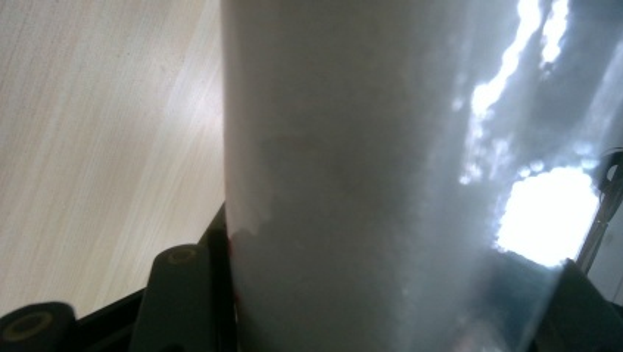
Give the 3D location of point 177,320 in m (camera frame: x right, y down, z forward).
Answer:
(-0.024, 0.026, 0.057)

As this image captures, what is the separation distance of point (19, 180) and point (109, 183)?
0.059 meters

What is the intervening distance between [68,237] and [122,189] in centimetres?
4.5

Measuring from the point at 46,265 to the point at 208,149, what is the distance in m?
0.175

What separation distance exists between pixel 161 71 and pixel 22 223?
4.68 inches

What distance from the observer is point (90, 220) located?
197mm

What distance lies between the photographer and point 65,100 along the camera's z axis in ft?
0.502

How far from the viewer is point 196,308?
5.9 cm

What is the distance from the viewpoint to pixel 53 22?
136 millimetres

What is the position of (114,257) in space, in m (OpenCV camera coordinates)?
(-0.144, 0.059, 0.233)

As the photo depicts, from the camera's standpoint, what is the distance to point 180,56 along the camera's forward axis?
0.759 ft

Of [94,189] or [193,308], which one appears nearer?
[193,308]

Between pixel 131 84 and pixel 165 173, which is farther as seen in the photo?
pixel 165 173

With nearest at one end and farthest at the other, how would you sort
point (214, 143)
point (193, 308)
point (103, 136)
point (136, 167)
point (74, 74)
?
point (193, 308)
point (74, 74)
point (103, 136)
point (136, 167)
point (214, 143)

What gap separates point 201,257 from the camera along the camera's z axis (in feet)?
0.241

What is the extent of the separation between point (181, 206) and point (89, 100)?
15.6 cm

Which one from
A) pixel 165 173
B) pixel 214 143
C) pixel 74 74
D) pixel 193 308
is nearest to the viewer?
pixel 193 308

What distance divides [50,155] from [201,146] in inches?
6.27

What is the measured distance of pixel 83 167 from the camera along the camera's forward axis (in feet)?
0.581

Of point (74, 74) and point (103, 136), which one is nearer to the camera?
point (74, 74)

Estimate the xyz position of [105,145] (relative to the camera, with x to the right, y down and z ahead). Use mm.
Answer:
(-122, -18, 188)

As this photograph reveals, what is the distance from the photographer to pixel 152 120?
224 millimetres

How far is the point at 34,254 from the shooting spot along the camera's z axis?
0.541ft
